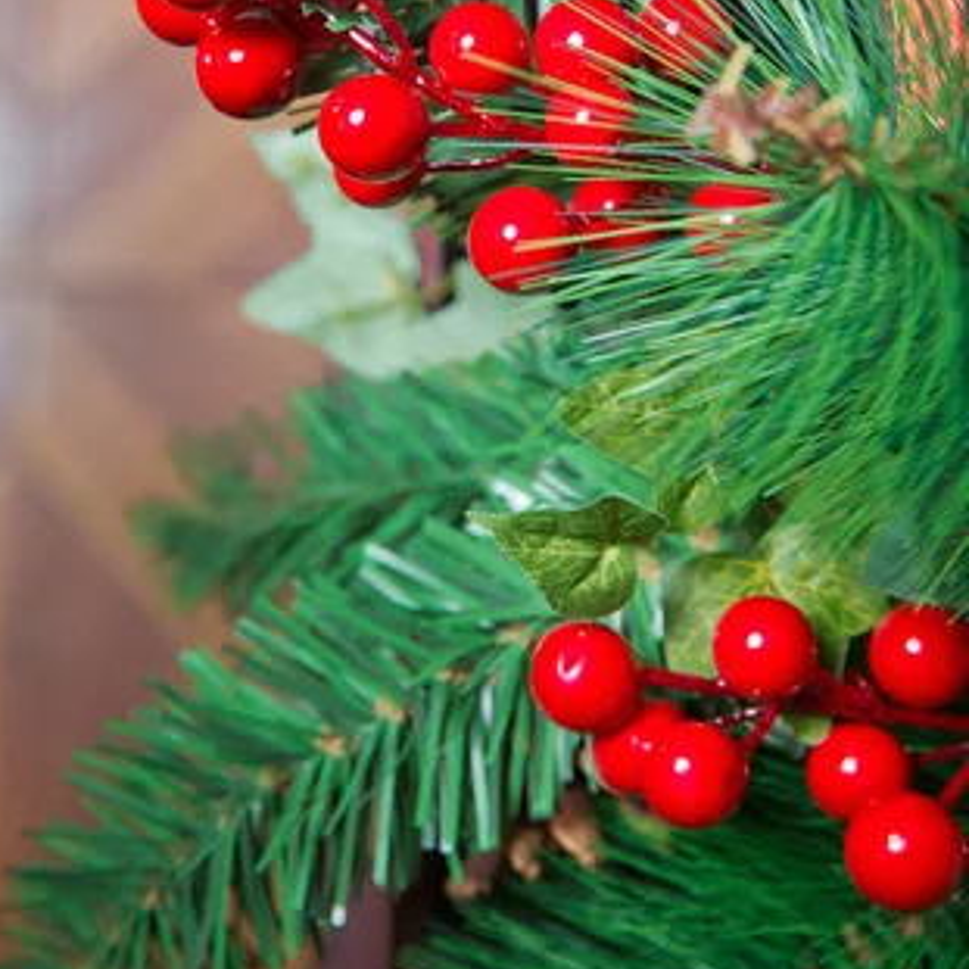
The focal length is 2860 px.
- est. distance the red berry cluster at pixel x=428, y=85 to the green foliage at pixel x=281, y=796: 10 centimetres
- est. distance pixel x=123, y=789 to the green leaf at pixel x=771, y=577: 9 centimetres
- est. distance pixel x=281, y=662 to pixel x=577, y=802: 4 centimetres
- the green foliage at pixel x=281, y=796 depth: 34 centimetres
- depth of the red berry cluster at pixel x=428, y=85: 29 centimetres
- lens-to-green leaf at pixel x=771, y=577 distance: 31 centimetres
